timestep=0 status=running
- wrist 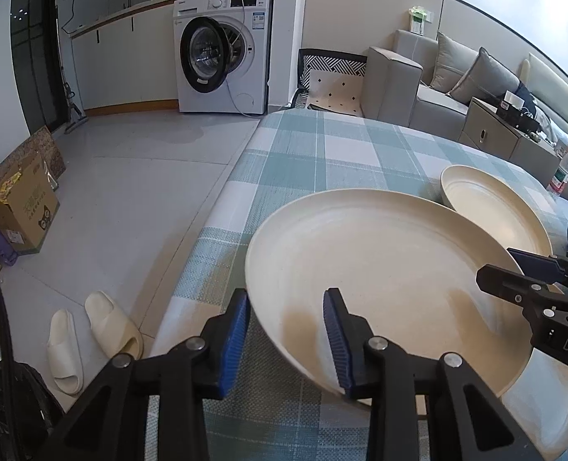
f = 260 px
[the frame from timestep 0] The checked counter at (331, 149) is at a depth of 34.0 cm.
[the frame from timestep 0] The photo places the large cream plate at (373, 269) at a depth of 17.6 cm.
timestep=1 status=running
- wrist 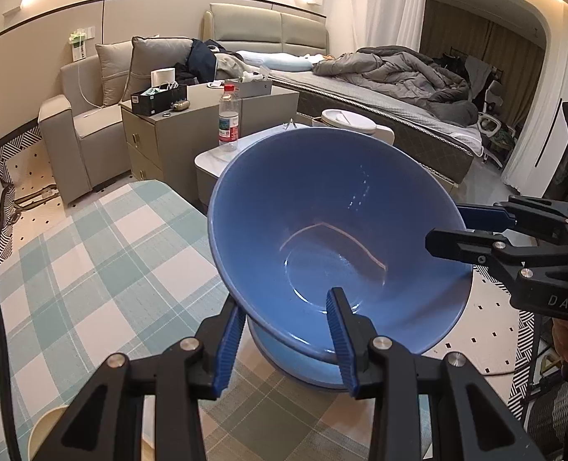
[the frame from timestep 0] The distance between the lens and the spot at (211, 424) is 11.4 cm.
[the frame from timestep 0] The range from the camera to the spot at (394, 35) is 135.9 cm.
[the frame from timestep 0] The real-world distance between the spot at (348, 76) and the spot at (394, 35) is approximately 52.9 cm.
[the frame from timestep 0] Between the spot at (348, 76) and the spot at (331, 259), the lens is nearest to the spot at (331, 259).
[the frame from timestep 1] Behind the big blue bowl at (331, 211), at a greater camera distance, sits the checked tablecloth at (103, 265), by 11.7 cm.
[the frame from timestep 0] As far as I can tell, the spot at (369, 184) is 28.6 cm from the camera.
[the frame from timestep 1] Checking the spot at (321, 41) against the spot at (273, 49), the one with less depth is the spot at (273, 49).
